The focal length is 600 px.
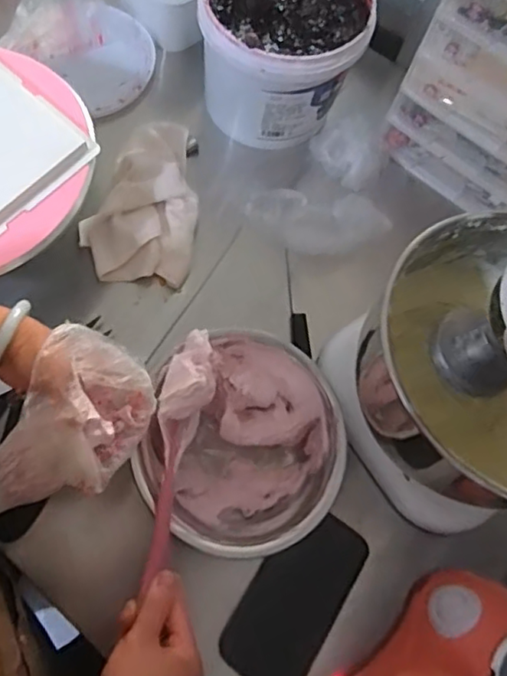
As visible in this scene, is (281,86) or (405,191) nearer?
(281,86)

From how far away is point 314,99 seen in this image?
2.241 feet

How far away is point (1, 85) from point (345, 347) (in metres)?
0.478

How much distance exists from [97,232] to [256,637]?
0.443m

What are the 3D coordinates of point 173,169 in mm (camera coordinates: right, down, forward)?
(-96, -203, 693)

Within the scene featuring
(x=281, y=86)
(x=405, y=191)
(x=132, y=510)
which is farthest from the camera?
(x=405, y=191)

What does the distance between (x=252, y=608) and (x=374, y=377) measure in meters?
0.250

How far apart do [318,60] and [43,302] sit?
0.409 meters

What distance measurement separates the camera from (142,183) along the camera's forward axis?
697mm

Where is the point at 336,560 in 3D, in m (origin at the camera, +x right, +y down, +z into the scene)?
(0.077, 0.205, 0.637)

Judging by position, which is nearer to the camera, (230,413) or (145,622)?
(145,622)

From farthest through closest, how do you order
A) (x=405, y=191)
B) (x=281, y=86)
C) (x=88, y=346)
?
(x=405, y=191)
(x=281, y=86)
(x=88, y=346)

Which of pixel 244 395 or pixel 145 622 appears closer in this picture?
pixel 145 622

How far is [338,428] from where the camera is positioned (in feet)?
2.009

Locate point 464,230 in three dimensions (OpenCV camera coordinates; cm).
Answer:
(18.2, -9.6, 53.0)

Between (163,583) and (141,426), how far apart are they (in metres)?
0.125

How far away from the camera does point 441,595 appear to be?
0.614 meters

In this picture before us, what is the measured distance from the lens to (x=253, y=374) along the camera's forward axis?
2.114 feet

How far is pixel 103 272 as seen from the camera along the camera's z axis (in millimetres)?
692

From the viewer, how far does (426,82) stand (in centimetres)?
64.9

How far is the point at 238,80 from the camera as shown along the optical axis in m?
0.759

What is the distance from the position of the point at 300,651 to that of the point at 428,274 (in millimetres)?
365

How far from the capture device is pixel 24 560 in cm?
62.6
